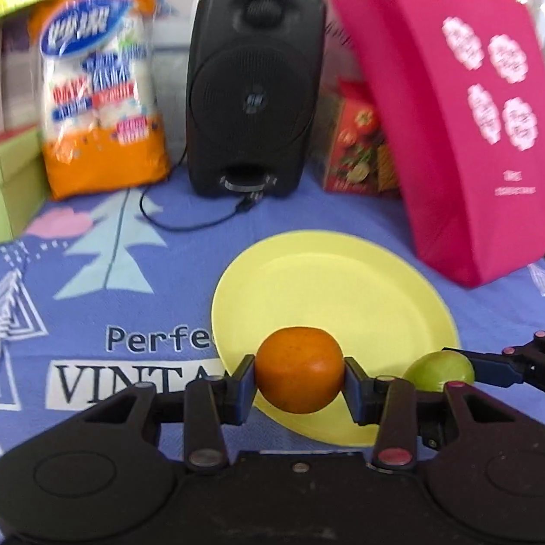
Under the convention that brightness falls off with distance from the lens in a depth image, which object shows up more brightly, the black speaker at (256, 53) or the mandarin at (300, 363)?
the mandarin
To slide the pink bag at (456, 73) toward the centre of the photo, which side of it should I push, left or right?
right
